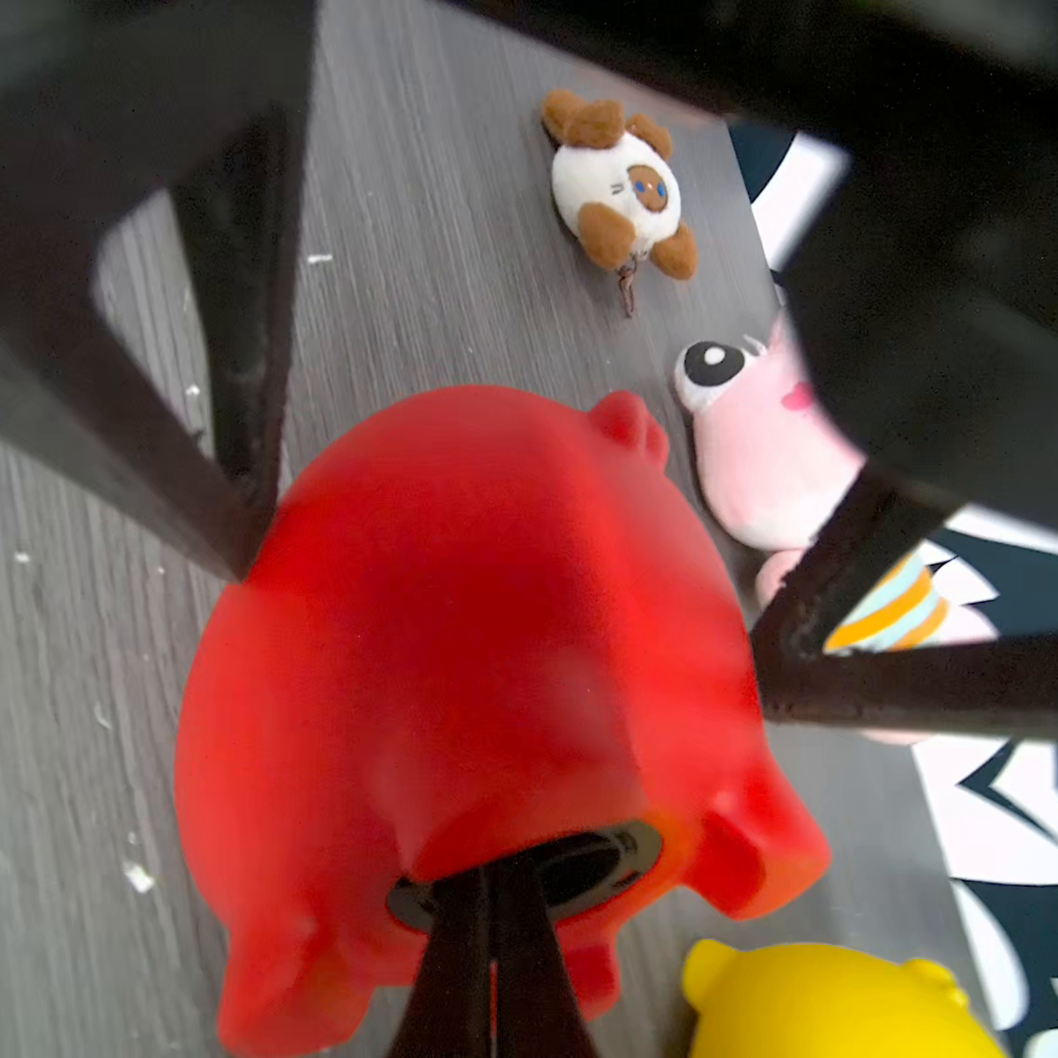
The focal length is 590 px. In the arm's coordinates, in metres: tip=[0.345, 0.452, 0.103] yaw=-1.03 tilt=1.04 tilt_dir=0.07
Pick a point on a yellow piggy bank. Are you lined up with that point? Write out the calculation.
Yellow piggy bank: at (788, 1001)
Going straight down, the gripper lands at: (521, 871)
Offset right in the picture ≈ 0.145 m
Offset up in the picture ≈ -0.044 m
Picture right, in the arm's axes = (cos(yaw), sin(yaw)) = (cos(-1.03), sin(-1.03)) = (0.515, -0.857)
Picture up, in the arm's axes = (-sin(yaw), cos(yaw)) = (0.857, 0.515)
Move = offset right × picture right + offset up × picture up = 0.145 × (0.515, -0.857) + (-0.044) × (0.857, 0.515) = (0.037, -0.147) m
Goal = tip + move = (0.345, 0.452) + (0.037, -0.147) = (0.382, 0.305) m
Length of the move = √(0.037² + (-0.147)²) = 0.152 m
Lined up (within 0.02 m)? 0.152 ≥ 0.02, so no
